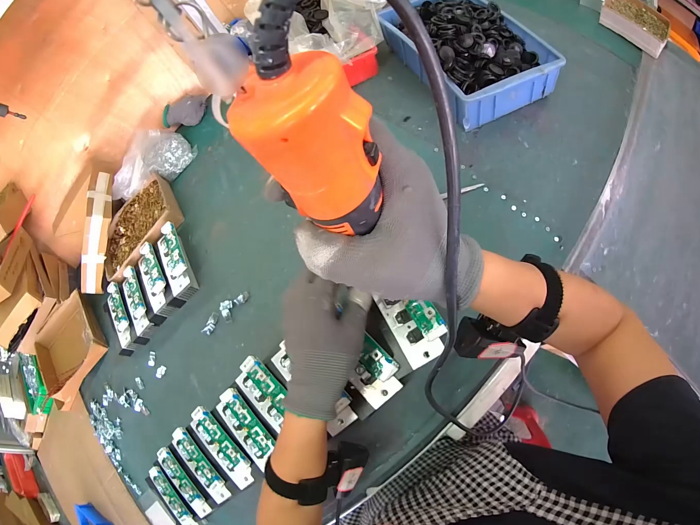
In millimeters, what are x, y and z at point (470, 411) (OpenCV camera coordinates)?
(160, 203, 370)

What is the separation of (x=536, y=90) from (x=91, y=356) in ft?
3.16

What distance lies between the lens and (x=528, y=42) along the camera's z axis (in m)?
0.35

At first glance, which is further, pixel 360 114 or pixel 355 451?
pixel 355 451

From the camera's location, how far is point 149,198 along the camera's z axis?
554mm

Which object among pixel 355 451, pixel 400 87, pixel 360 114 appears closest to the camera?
pixel 360 114

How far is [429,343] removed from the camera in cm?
33.8

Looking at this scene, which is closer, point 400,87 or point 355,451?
point 355,451

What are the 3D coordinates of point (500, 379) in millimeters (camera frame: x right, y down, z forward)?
(198, 158, 366)

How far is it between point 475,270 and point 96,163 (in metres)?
0.85

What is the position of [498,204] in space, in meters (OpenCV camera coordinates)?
(0.196, -0.073, 0.380)

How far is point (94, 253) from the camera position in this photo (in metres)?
0.48

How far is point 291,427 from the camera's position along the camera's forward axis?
24.4 cm

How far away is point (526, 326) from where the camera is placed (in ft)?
0.69

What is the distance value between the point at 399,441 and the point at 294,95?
1.254ft

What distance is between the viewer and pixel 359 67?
451mm

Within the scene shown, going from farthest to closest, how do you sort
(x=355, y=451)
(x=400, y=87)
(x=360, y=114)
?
(x=400, y=87), (x=355, y=451), (x=360, y=114)

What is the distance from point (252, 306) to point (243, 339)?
0.05 metres

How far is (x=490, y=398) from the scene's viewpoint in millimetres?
368

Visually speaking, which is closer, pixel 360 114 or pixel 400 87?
pixel 360 114

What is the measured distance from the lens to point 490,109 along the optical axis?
38.0 centimetres

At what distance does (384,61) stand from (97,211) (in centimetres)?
61.1

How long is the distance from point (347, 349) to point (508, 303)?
139mm
